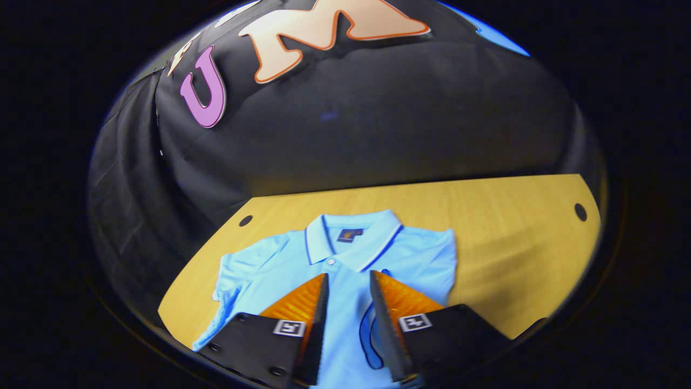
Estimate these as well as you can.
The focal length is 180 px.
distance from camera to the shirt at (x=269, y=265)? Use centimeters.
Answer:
27 cm
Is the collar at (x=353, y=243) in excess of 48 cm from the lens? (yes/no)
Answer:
no
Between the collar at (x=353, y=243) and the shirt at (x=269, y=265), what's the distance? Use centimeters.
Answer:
16 cm
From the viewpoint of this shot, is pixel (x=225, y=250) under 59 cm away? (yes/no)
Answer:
yes
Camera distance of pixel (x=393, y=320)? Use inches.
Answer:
3 in
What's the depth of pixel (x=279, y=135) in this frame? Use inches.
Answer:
13 in
